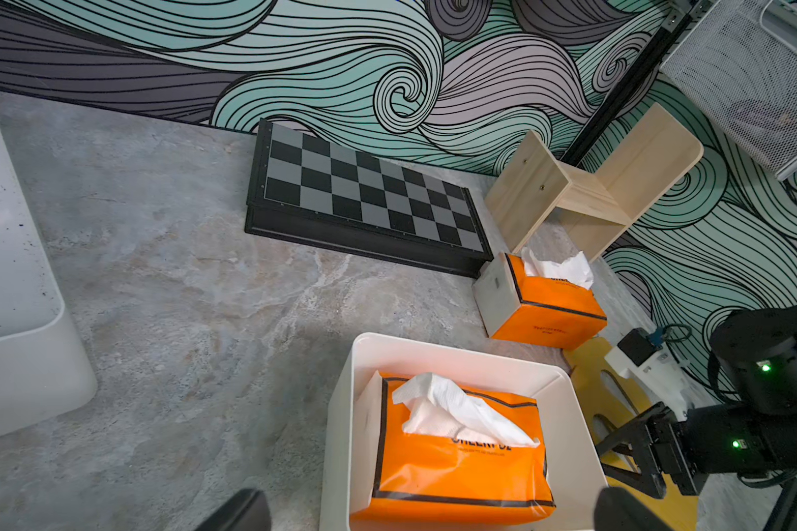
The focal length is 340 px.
Moving the white tissue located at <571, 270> over to the shallow white bin located at <378, 352> requires a horizontal shift in the frame to the left.
In image terms, the vertical direction the white tissue must move to reach the shallow white bin located at <378, 352> is down.
With the white tissue as reference, camera depth of the shallow white bin located at <378, 352>: closer.
